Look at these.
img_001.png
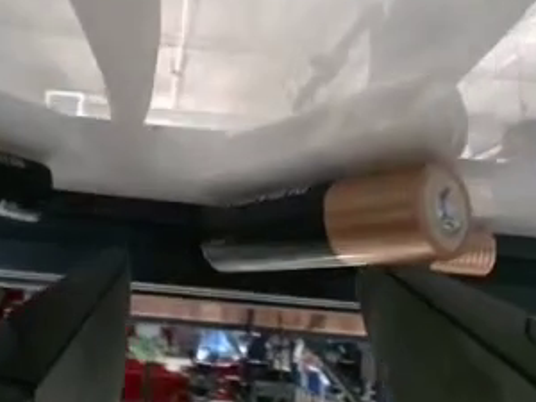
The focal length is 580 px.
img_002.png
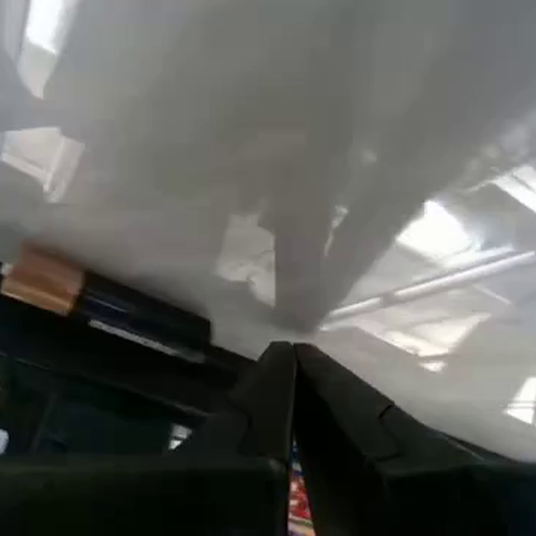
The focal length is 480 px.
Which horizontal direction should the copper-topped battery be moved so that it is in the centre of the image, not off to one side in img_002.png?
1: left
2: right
2
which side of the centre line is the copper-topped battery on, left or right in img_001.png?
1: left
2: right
2
